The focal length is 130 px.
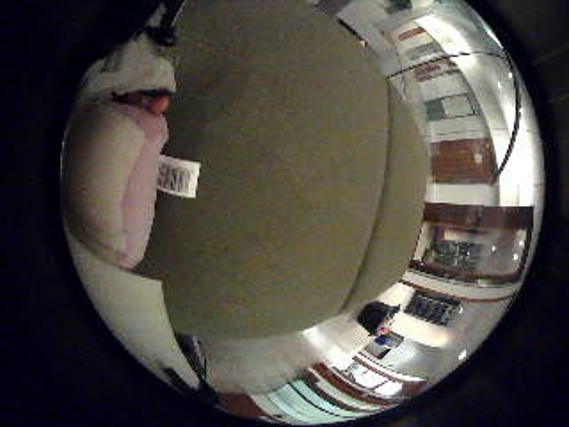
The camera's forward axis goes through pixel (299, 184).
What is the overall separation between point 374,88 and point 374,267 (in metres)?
0.423

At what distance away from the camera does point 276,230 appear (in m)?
0.131

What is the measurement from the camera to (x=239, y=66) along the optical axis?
0.337ft

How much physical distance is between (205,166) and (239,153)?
0.031 meters

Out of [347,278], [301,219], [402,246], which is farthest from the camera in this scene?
[402,246]

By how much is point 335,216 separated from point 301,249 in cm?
6.4

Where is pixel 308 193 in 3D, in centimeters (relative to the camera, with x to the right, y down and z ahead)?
(0.8, 1.3, 15.1)

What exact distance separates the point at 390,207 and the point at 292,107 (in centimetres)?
29.1

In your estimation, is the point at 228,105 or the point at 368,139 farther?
the point at 368,139

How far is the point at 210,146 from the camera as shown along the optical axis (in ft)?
0.317

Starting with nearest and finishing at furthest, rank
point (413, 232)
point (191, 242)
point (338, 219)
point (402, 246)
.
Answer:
point (191, 242), point (338, 219), point (402, 246), point (413, 232)

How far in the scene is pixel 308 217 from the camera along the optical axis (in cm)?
15.2

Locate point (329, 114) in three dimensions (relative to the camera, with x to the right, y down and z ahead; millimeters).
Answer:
(39, -90, 168)

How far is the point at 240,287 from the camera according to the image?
0.110 m

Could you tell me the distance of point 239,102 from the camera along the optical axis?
10.7 cm

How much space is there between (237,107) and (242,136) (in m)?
0.029

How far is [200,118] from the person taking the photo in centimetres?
8.8

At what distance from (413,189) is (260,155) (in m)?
0.507

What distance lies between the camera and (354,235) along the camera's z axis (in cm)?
20.3

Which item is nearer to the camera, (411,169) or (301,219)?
(301,219)

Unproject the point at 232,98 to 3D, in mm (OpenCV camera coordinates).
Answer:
(-65, -77, 103)

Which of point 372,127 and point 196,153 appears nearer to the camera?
point 196,153

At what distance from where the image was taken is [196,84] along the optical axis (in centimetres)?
8.2
